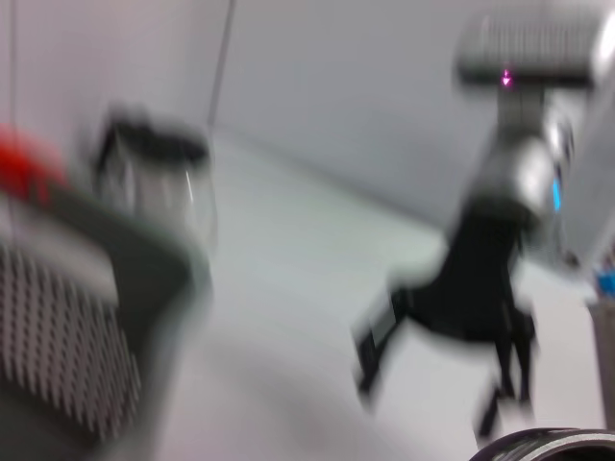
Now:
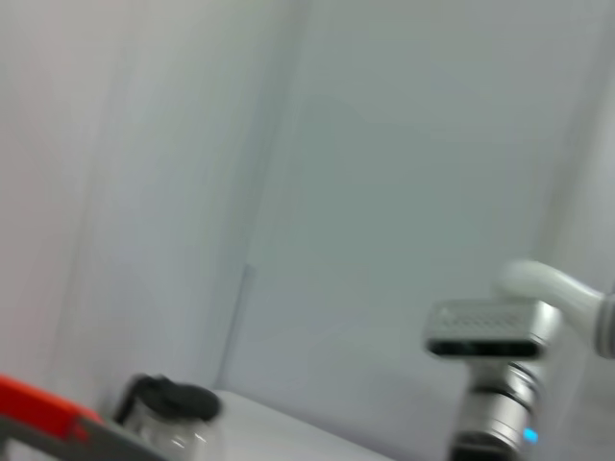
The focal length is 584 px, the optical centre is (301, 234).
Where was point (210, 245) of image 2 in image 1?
out of view
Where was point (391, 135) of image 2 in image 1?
out of view
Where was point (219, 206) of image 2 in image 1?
out of view
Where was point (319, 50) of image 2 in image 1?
out of view
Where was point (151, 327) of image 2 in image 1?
[125, 55]
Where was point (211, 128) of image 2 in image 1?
out of view
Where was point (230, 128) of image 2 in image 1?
out of view
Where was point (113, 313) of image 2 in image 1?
[77, 37]
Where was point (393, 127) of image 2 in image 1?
out of view
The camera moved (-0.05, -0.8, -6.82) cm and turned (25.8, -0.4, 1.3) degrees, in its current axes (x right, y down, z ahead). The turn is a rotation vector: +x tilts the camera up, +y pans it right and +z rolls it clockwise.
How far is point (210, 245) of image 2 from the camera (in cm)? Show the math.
In image 1: out of view, so can't triangulate
Depth ≈ 80.5 cm
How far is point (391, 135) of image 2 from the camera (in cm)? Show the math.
In image 1: out of view, so can't triangulate
Depth ≈ 82.4 cm
